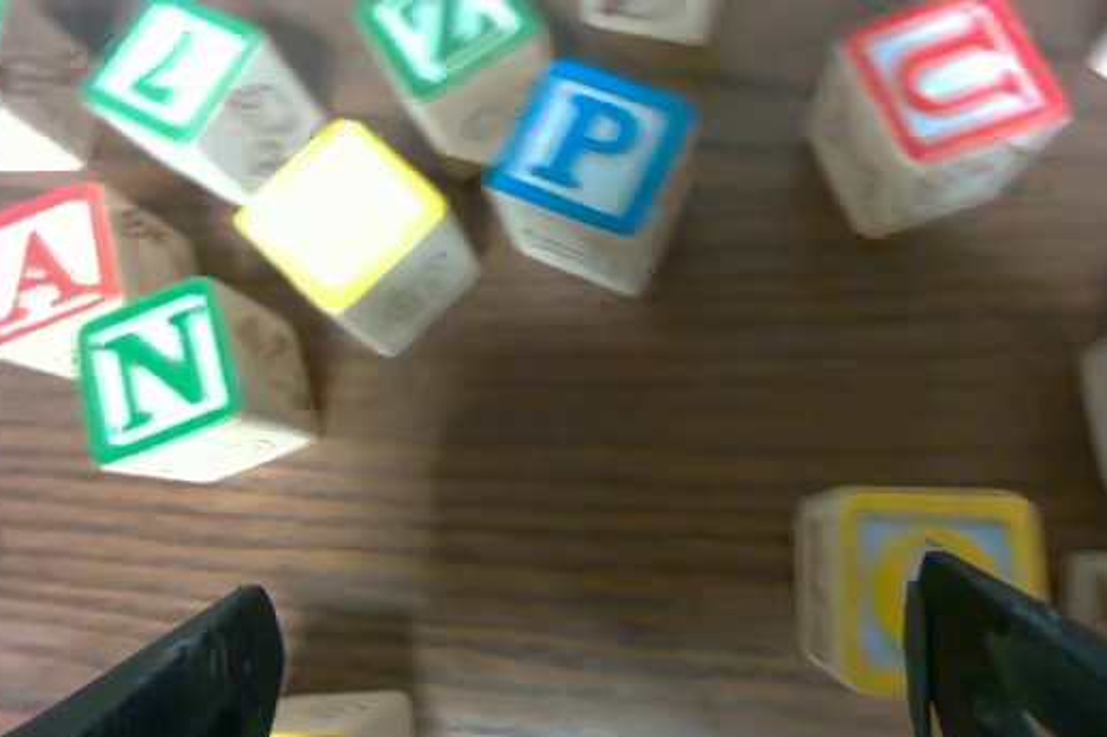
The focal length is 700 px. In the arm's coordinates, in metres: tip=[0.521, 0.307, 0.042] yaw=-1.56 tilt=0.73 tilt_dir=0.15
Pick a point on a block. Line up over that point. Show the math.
Block: at (45, 270)
Going straight down, the gripper lands at: (602, 622)
Offset right in the image ~ -0.107 m
Offset up in the image ~ 0.064 m
Image right, in the arm's axes = (cos(yaw), sin(yaw)) = (cos(-1.56), sin(-1.56)) = (0.011, -1.000)
Image up, in the arm's axes = (-sin(yaw), cos(yaw)) = (1.000, 0.011)
Move = offset right * image right + offset up * image up = -0.107 * (0.011, -1.000) + 0.064 * (1.000, 0.011) = (0.063, 0.108) m
Target = tip + move = (0.521, 0.307) + (0.063, 0.108) = (0.584, 0.415) m
Length of the move = sqrt(0.063**2 + 0.108**2) = 0.125 m
Lined up before moving (within 0.02 m)? 0.125 >= 0.02, so no
